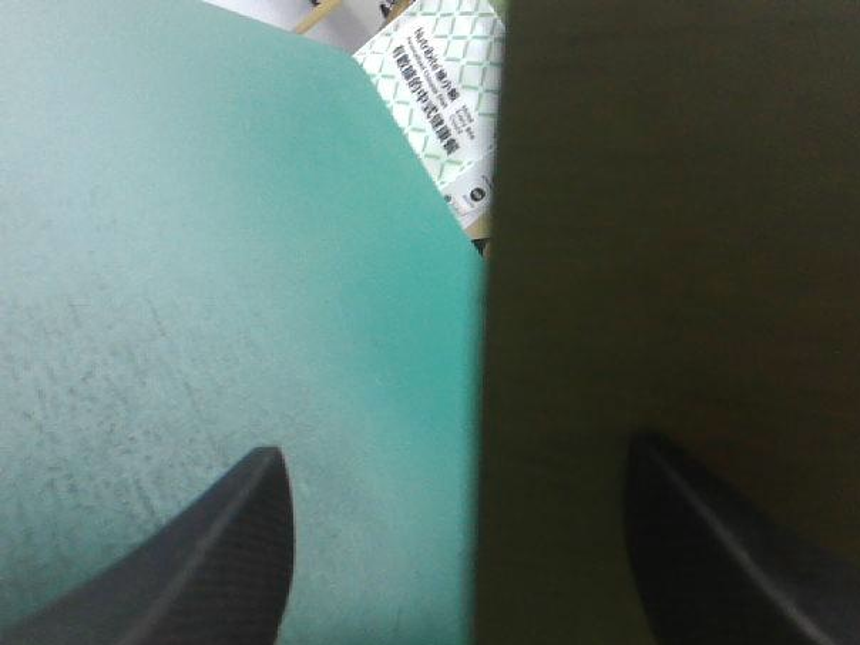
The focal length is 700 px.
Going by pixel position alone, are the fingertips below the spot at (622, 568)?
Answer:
no
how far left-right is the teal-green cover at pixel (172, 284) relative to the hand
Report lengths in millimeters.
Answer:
168mm to the left
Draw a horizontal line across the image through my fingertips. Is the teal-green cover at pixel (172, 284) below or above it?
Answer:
above
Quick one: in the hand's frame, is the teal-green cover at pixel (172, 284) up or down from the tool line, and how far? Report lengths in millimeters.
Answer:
68mm down
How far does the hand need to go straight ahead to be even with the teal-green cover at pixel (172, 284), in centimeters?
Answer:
~31.0cm
